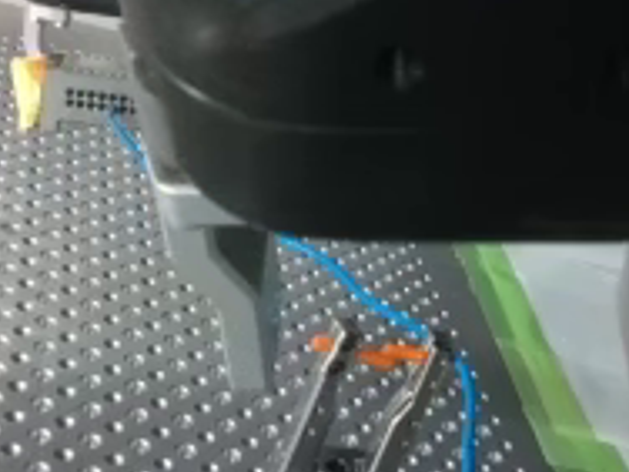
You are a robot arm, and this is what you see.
I'd like the distance from the camera to the surface at (533, 296). Use inches.
Approx. 26.8 inches
What's the depth of the surface at (453, 88) in this frame, in inches?
Approx. 3.2 inches
At what distance from the camera does the surface at (352, 400) appear, in inches?
Approx. 20.0 inches
Estimate the real-world distance between the surface at (178, 383) and the surface at (547, 426). Use inches.
Approx. 8.0 inches
Which of the surface at (547, 426) and the surface at (577, 266) is the camera farther from?
The surface at (577, 266)
Compute the depth of the surface at (178, 383) in camera coordinates. Use inches.
Approx. 18.7 inches
From the camera, how far is the surface at (239, 393), in inches?
Approx. 18.9 inches
